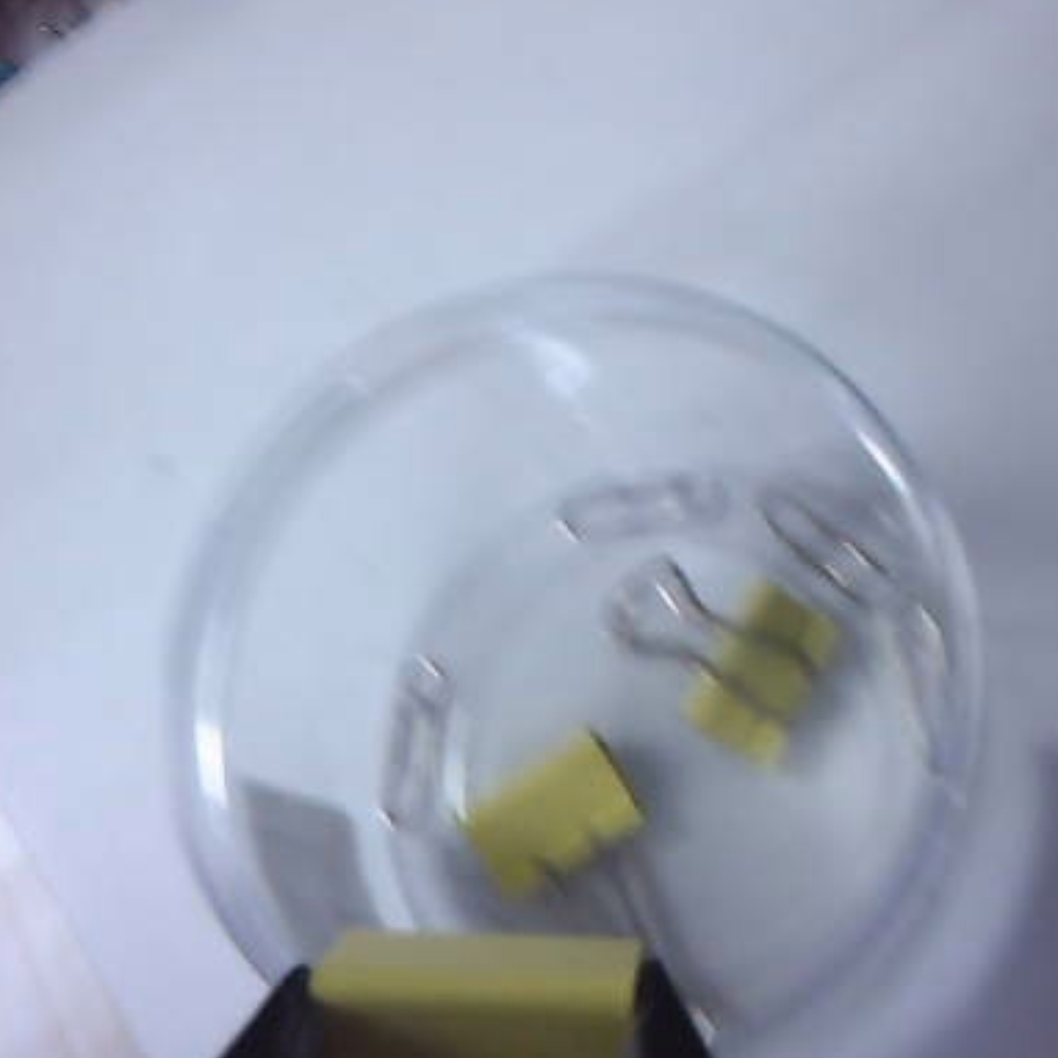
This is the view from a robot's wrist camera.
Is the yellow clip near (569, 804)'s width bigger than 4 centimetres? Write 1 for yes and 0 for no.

0

